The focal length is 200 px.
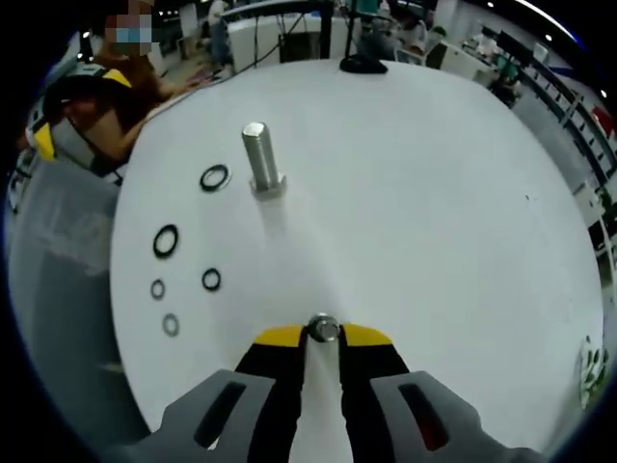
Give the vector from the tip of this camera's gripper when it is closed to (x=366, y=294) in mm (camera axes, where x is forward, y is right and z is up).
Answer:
(18, 34, 18)

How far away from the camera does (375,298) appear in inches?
5.60

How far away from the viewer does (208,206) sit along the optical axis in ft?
0.57

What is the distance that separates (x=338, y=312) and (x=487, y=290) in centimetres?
15.1

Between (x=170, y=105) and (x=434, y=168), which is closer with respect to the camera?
(x=434, y=168)

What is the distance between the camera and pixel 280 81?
28.9 cm

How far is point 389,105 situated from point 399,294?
0.28 metres

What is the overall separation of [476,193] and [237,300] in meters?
0.28

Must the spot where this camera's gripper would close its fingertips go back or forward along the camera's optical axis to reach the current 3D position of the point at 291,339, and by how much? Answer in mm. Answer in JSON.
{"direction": "back", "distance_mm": 41}

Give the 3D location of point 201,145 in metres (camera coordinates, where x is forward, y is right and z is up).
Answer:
(0.213, -0.144, 0.115)

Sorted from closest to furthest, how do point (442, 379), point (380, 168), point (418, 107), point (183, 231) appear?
point (442, 379) → point (183, 231) → point (380, 168) → point (418, 107)

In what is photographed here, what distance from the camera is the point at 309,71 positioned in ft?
1.02

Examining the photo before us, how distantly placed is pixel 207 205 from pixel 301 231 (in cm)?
9.5

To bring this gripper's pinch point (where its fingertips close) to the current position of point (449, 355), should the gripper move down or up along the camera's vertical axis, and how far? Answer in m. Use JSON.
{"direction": "down", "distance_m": 0.037}

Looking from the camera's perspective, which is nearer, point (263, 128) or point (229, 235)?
point (263, 128)

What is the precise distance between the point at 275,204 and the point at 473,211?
8.39 inches

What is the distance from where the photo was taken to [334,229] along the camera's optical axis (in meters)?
0.17

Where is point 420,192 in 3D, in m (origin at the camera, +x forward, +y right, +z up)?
(0.185, 0.107, 0.044)

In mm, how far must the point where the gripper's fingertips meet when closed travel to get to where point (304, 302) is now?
24

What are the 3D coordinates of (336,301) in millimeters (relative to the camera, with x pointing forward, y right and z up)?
(141, 15, -47)

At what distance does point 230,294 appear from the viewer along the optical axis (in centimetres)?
14.1

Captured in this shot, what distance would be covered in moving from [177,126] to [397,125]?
13.11 inches

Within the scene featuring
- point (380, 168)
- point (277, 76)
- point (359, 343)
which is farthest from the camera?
point (277, 76)

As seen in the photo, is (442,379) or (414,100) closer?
(442,379)

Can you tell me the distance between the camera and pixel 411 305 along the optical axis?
0.14m

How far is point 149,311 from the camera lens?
0.13m

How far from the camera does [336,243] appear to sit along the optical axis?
0.525 ft
